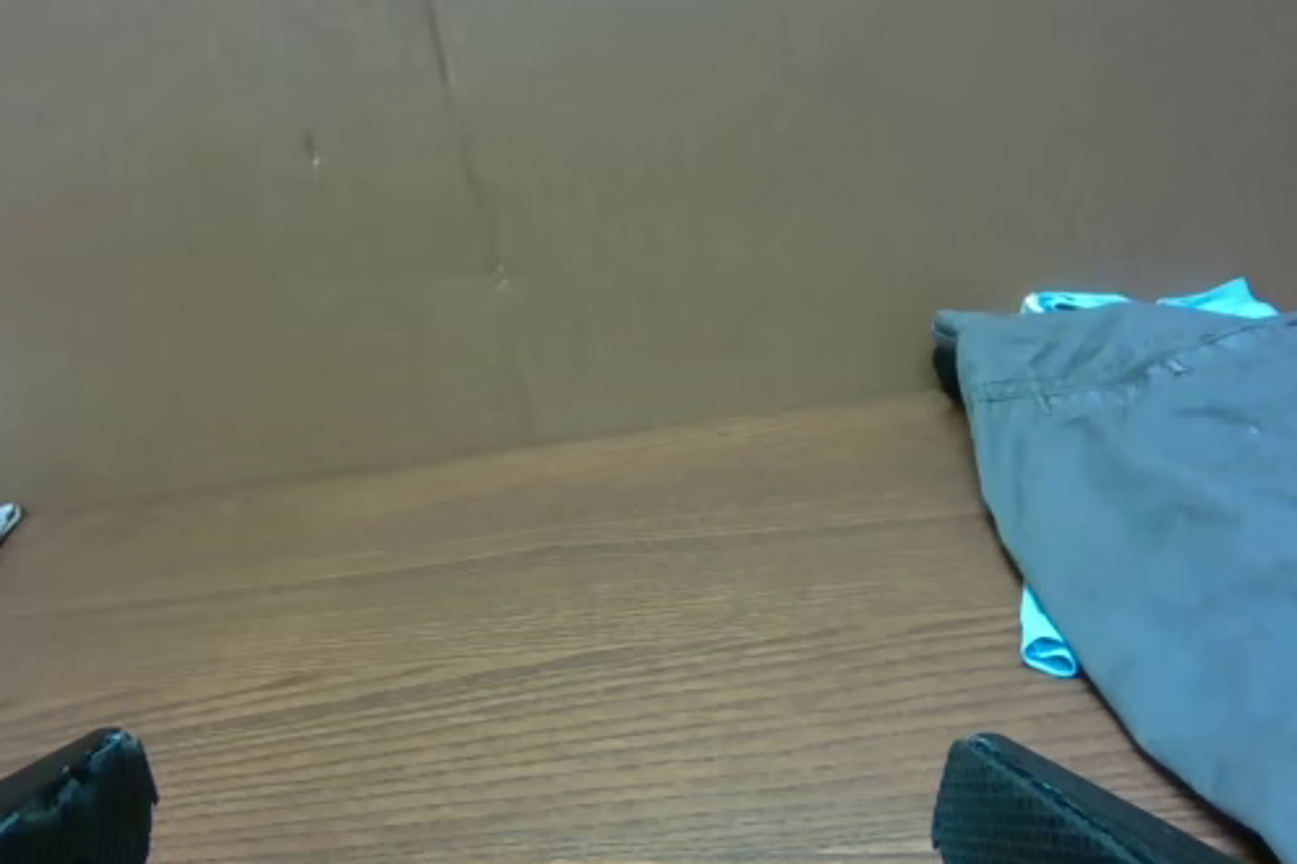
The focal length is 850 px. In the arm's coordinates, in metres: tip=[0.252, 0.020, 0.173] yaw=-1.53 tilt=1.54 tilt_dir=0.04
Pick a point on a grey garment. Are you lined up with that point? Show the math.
Grey garment: at (1204, 523)
Going straight down, the gripper lands: below the image
Error right in the image ≈ 0.243 m
Error up in the image ≈ 0.226 m
Image right, in the arm's axes = (cos(yaw), sin(yaw)) = (cos(-1.53), sin(-1.53)) = (0.041, -0.999)
Image up, in the arm's axes = (-sin(yaw), cos(yaw)) = (0.999, 0.041)
Move = error right × image right + error up × image up = 0.243 × (0.041, -0.999) + 0.226 × (0.999, 0.041) = (0.236, -0.233) m
Goal = tip + move = (0.252, 0.020) + (0.236, -0.233) = (0.488, -0.213) m
Length of the move = √(0.236² + (-0.233)²) = 0.332 m
Lined up (within 0.02 m)? 0.332 ≥ 0.02, so no
